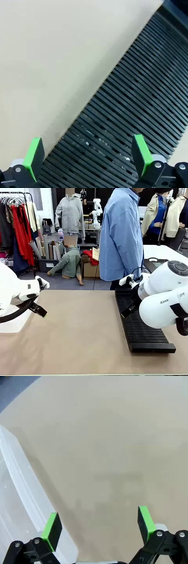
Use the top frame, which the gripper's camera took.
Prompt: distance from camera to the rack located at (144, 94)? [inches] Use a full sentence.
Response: Along the camera's viewing axis, the rack located at (144, 94) is 10.3 in out.

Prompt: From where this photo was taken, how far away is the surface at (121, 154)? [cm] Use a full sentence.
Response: The distance between the lens and the surface at (121, 154) is 23.9 cm.

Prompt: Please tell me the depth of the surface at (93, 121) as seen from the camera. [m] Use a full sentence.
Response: Along the camera's viewing axis, the surface at (93, 121) is 0.238 m out.

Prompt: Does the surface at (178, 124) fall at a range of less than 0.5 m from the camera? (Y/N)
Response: Y

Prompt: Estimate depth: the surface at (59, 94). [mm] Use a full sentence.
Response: The distance from the camera to the surface at (59, 94) is 255 mm.

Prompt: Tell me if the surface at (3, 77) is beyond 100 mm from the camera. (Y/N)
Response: Y

